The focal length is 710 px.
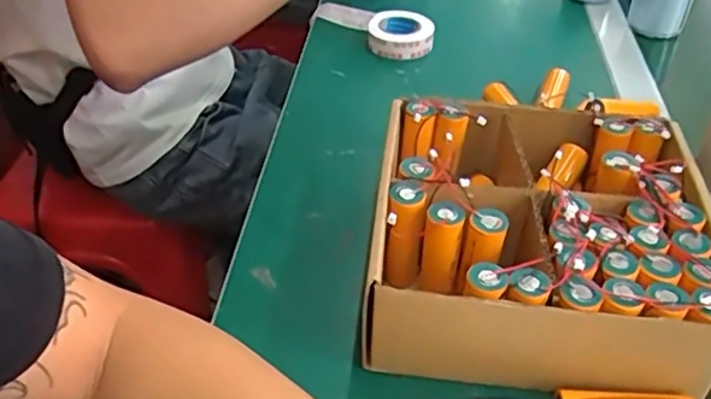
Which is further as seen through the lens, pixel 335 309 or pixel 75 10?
pixel 75 10

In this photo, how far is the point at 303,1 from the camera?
1385 mm

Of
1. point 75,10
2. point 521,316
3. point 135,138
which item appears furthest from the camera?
point 135,138

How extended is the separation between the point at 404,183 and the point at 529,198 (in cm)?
7.5

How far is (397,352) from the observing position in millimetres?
393

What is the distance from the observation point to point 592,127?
1.550 ft

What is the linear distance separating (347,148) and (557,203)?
20.7cm

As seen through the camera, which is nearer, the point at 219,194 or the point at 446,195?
the point at 446,195

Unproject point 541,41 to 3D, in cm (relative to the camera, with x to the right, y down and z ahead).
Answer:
(21.2, -18.0, 80.4)

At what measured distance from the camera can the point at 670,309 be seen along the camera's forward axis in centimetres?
34.8

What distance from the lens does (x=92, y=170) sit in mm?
895

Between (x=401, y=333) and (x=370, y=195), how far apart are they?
159 millimetres

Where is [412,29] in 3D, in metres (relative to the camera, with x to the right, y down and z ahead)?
(0.057, -0.170, 0.705)

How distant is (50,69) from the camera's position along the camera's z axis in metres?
0.84

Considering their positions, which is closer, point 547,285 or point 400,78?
point 547,285

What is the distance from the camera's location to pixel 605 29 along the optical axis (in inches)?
30.25

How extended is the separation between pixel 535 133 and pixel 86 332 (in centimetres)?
33.1

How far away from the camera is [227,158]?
925 mm

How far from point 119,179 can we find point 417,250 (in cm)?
58.9

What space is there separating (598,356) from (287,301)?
0.19 metres

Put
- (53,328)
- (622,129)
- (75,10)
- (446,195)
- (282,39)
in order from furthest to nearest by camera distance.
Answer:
(282,39) > (75,10) > (622,129) > (446,195) > (53,328)

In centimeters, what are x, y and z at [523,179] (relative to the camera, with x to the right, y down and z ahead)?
(10.5, -1.3, 43.9)

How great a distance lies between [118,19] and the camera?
2.072ft
